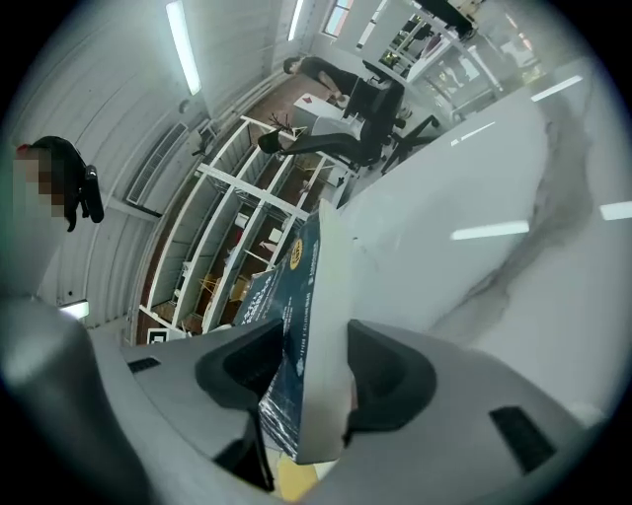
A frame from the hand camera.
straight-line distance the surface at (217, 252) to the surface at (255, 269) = 61.2 cm.
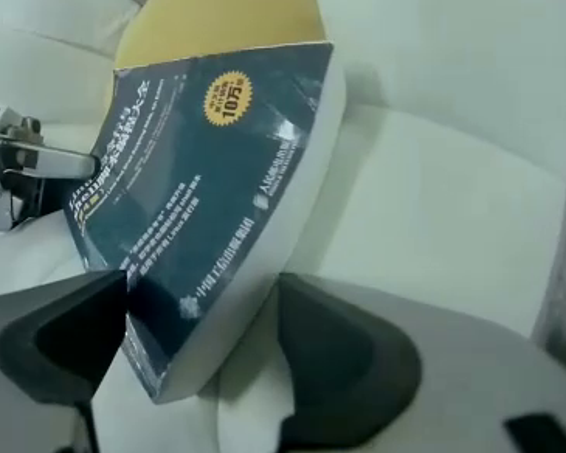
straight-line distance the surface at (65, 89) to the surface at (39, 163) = 21.9 cm.
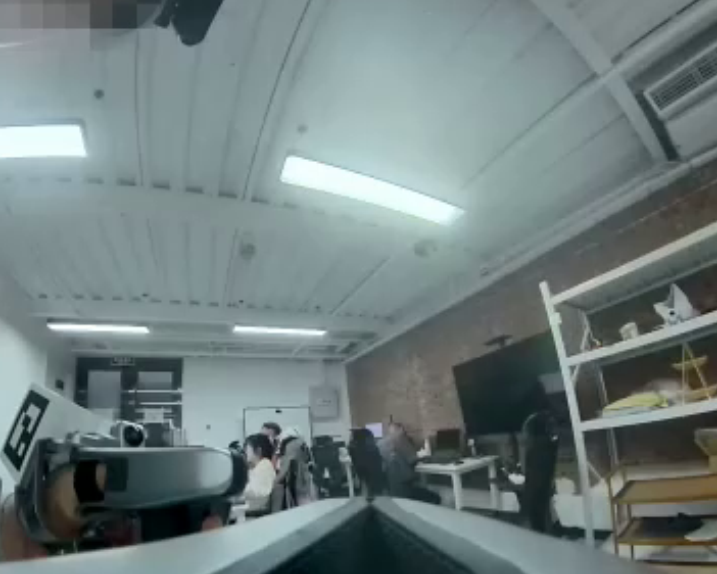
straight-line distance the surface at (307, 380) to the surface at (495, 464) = 349.7 cm.
